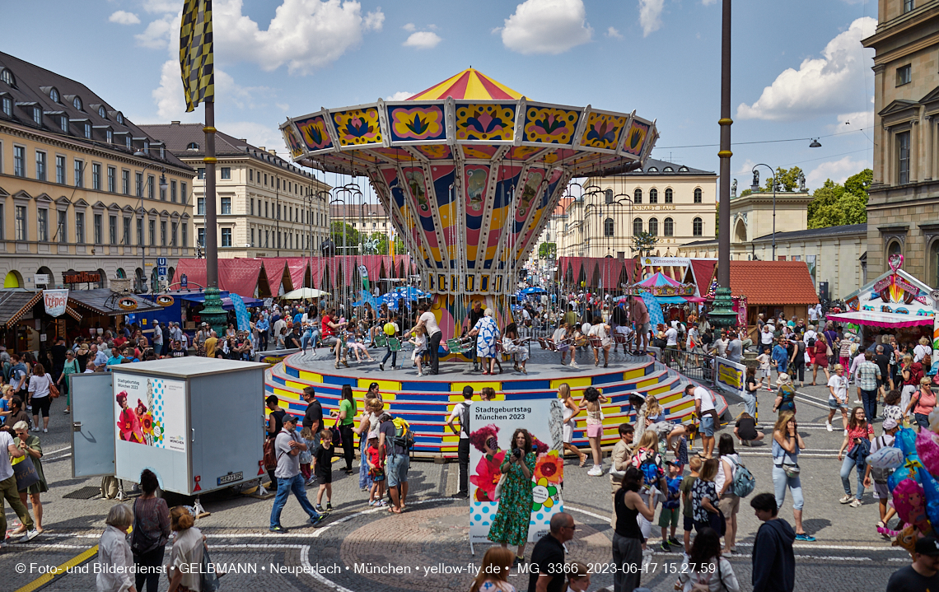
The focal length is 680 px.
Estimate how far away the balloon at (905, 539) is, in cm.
573.4
